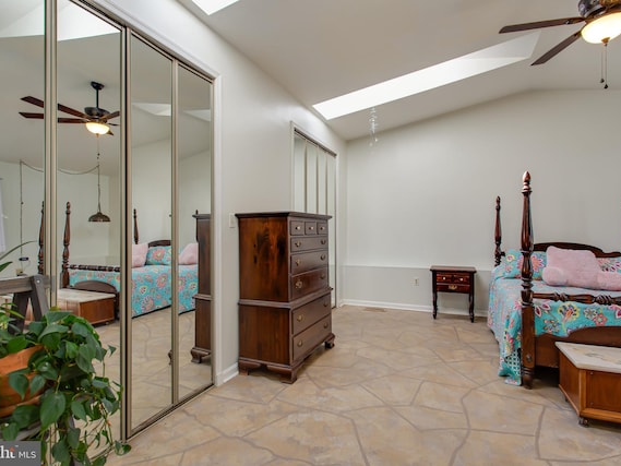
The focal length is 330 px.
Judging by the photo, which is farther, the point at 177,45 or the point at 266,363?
the point at 266,363

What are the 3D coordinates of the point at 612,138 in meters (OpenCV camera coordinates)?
(3.66, -1.15, 3.95)

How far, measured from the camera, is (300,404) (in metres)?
2.19

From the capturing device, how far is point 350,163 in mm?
5219

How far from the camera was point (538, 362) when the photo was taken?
2422 millimetres

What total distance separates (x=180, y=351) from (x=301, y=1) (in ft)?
7.92

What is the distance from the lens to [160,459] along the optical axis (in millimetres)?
1644

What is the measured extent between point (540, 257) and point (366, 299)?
2322 millimetres

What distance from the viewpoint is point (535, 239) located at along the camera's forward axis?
419 centimetres

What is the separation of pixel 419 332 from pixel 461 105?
302 cm

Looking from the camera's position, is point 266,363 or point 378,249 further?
point 378,249

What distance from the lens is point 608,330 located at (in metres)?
2.25

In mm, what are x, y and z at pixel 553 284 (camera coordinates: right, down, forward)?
(2461, 519, 3303)

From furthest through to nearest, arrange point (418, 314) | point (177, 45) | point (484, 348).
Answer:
point (418, 314) → point (484, 348) → point (177, 45)

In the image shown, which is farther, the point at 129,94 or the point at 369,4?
the point at 369,4

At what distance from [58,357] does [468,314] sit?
4.59 meters

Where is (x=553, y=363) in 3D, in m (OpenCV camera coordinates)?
(1.78, 0.96, 2.38)

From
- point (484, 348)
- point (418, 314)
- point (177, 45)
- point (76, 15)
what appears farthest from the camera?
point (418, 314)

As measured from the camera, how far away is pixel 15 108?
1409mm

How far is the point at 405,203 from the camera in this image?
15.9 feet

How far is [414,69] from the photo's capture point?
3269 mm

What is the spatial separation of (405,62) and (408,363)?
9.04 feet

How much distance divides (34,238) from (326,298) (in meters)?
2.30
